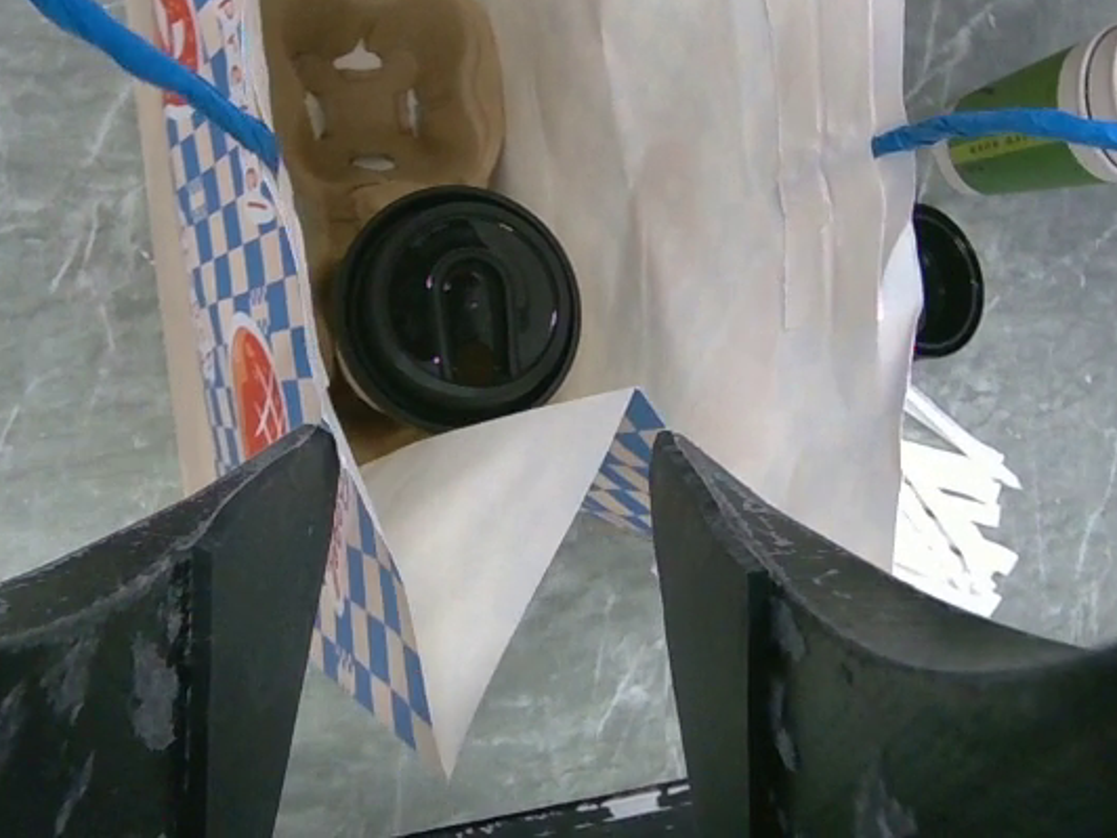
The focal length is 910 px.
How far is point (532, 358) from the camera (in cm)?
31.3
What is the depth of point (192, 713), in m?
0.086
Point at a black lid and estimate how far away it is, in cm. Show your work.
Pixel: (454, 303)
Opposite edges: (334, 335), (574, 275)
Span in the image = sqrt((574 - 334)^2 + (335 - 275)^2) = 247 px
Actual span ≈ 8.6 cm
Depth = focal length * actual span / span in the image = 910 * 8.6 / 247 = 31.7 cm
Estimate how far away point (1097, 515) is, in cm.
61.6
